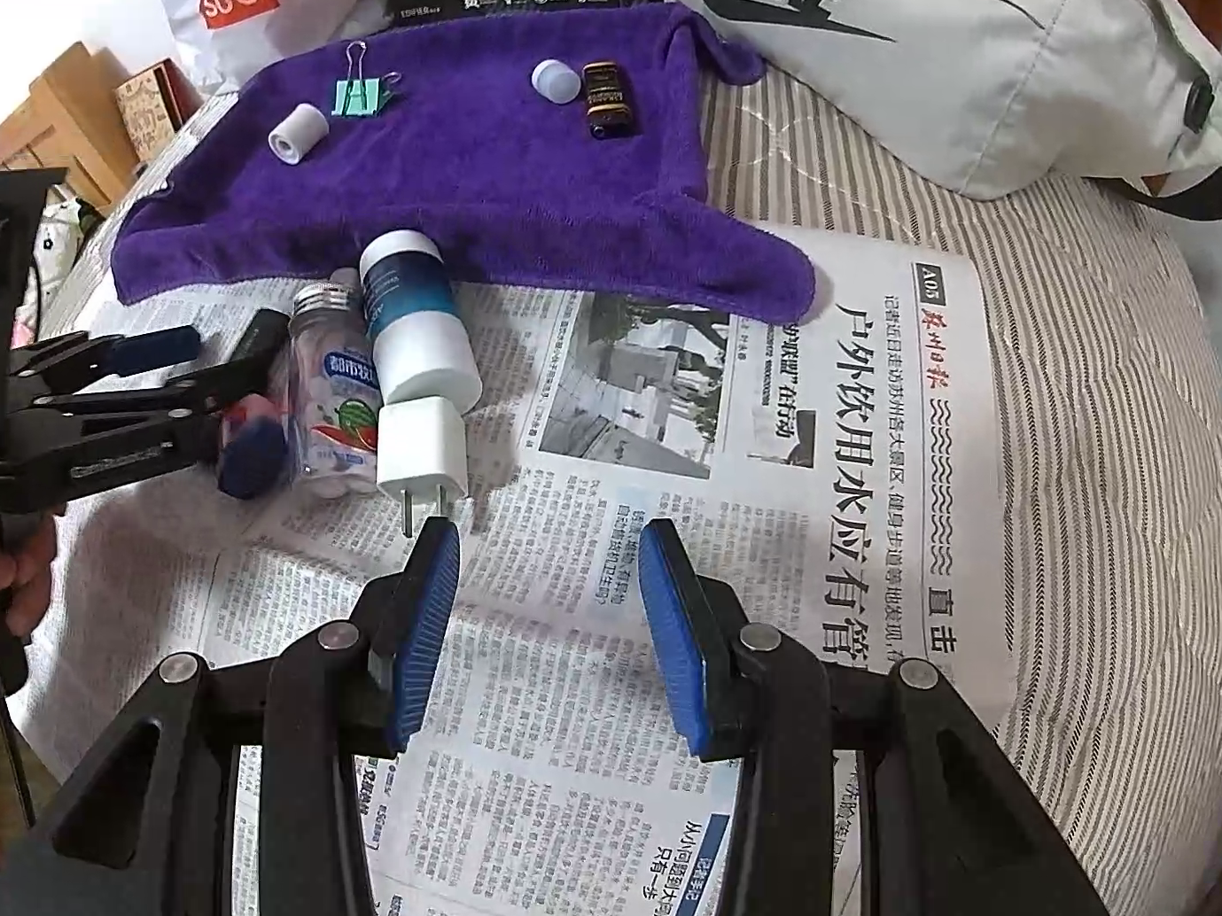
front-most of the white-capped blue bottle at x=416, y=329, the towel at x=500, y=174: The white-capped blue bottle
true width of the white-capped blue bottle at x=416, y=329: 3.3cm
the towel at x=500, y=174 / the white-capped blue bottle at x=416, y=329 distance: 12.2cm
